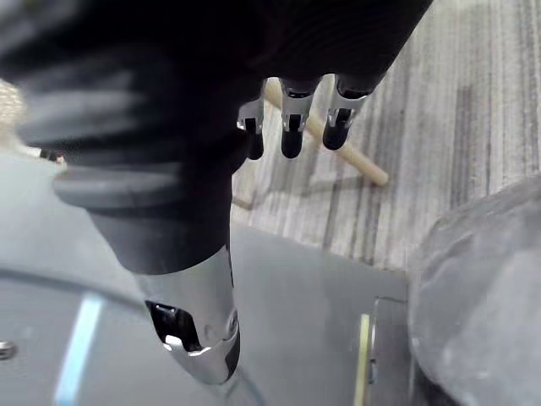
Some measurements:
Between the wooden stick near (362,164) and the point at (292,318), the distance is 32 cm.
The distance between the lens and the point at (292,318) is 21 cm.
Seen from the camera, the wooden stick near (362,164) lies at a depth of 44 cm.
The extra depth of the point at (296,293) over the point at (287,62) is 16 cm.
